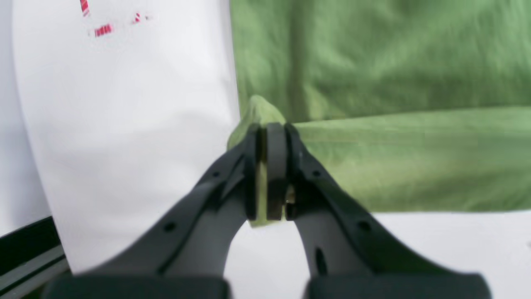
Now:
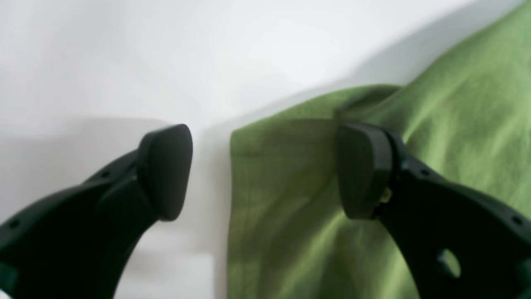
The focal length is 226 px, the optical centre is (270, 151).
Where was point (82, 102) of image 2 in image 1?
[163, 142]
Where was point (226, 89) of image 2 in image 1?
[234, 118]
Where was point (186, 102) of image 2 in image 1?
[215, 130]
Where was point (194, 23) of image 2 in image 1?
[210, 84]
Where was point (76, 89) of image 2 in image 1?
[158, 135]
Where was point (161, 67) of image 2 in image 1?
[198, 113]
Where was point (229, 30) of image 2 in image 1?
[229, 83]
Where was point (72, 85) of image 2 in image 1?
[156, 133]
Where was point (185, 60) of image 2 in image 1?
[209, 106]
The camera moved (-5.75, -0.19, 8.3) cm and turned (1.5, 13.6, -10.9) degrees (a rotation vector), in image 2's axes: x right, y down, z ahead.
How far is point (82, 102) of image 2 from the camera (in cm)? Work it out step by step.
In image 1: (163, 142)
Lens distortion: small
Without the rotation = (163, 142) rotated by (-1.5, -13.6, 10.9) degrees = (92, 118)
Parallax in y = 118 - 102 = 16 px
Pixels from centre = 118 - 151 = -33 px
Depth = (focal length · move down - pixels from centre · move ahead) / parallax = (226 · (-0.19) - (-33) · 8.3) / 16 = (-42.94 - (-273.9)) / 16 = 230.96 / 16 = 14.4 cm
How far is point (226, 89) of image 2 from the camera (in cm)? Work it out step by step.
In image 1: (234, 118)
Lens distortion: small
Without the rotation = (234, 118) rotated by (-1.5, -13.6, 10.9) degrees = (183, 110)
Parallax in x = 183 - 226 = -43 px
Pixels from centre = 183 - 270 = -87 px
Depth = (focal length · move right - pixels from centre · move ahead) / parallax = (226 · (-5.75) - (-87) · 8.3) / (-43) = (-1299.5 - (-722.1)) / (-43) = -577.4 / (-43) = 13.4 cm
